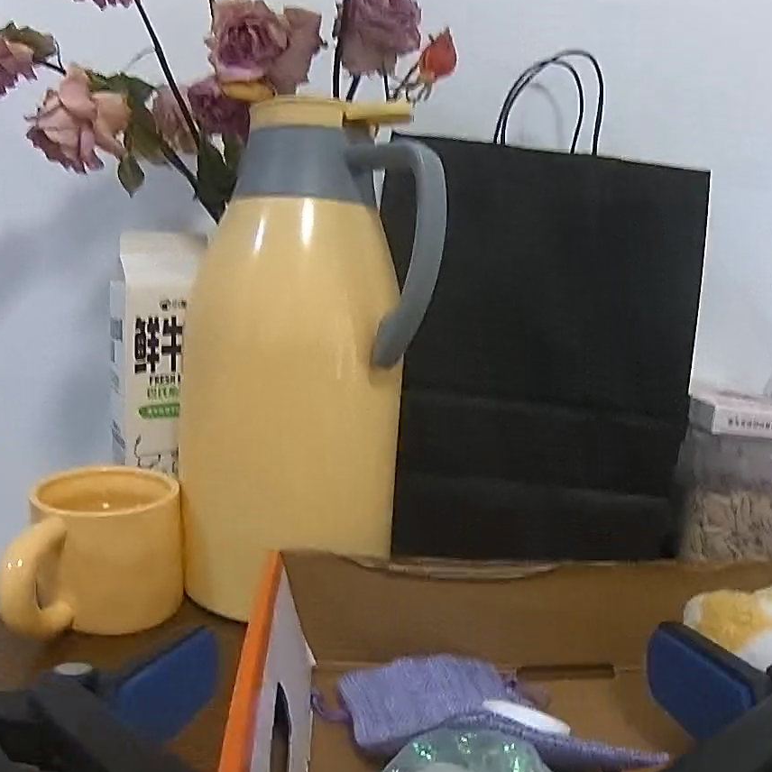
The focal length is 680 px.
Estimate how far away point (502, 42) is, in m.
0.536
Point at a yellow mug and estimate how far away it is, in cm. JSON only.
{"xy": [100, 553], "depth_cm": 33.7}
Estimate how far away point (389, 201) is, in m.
0.482
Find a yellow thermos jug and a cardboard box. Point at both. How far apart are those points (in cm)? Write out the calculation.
Yellow thermos jug: pixel (300, 329), depth ≈ 35.3 cm
Cardboard box: pixel (565, 626), depth ≈ 35.7 cm
Difference in the image plane ≈ 21.5 cm
Depth difference = 35.7 - 35.3 = 0.4 cm
Straight-line distance = √(difference in the image plane² + depth difference²) = √(21.5² + 0.4²) = 21.5 cm
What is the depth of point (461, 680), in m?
0.323
